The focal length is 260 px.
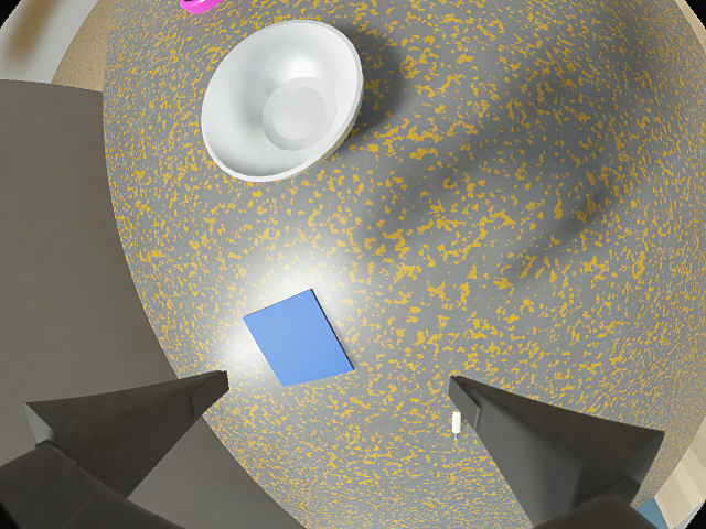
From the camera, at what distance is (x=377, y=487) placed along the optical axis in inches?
9.93

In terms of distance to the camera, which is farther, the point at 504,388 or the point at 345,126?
the point at 504,388

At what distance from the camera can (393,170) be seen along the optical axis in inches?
6.80

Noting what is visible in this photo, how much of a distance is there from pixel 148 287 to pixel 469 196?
1.167 ft

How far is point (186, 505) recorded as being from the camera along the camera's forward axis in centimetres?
35.1

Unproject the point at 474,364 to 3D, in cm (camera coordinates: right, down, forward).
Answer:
(10.0, 8.2, 19.0)

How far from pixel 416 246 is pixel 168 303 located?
0.910 feet

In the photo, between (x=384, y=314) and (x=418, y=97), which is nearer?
(x=418, y=97)

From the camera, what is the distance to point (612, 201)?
13.4cm

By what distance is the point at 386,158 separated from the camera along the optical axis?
0.172m

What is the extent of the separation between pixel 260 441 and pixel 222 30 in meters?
0.480

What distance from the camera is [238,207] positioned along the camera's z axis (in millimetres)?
205

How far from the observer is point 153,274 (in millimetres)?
252

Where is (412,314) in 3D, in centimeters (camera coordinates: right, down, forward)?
(4.4, 3.8, 19.2)

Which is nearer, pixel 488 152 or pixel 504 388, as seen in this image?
pixel 488 152

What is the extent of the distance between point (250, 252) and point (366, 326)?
11.4 cm

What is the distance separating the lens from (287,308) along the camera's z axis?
0.693ft
